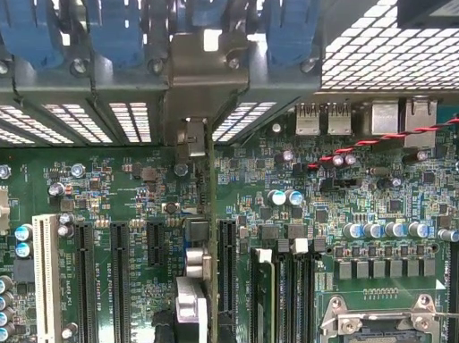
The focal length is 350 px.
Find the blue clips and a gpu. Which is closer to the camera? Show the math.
Blue clips: pixel (37, 31), depth ≈ 7.9 cm
Gpu: pixel (192, 304), depth ≈ 13.1 cm
Depths: 7.9 < 13.1
Closer to the camera: blue clips
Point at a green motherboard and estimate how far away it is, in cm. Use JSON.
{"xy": [135, 188], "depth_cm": 20.3}
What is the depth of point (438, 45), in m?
0.119
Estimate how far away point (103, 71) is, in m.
0.093
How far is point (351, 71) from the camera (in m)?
0.144
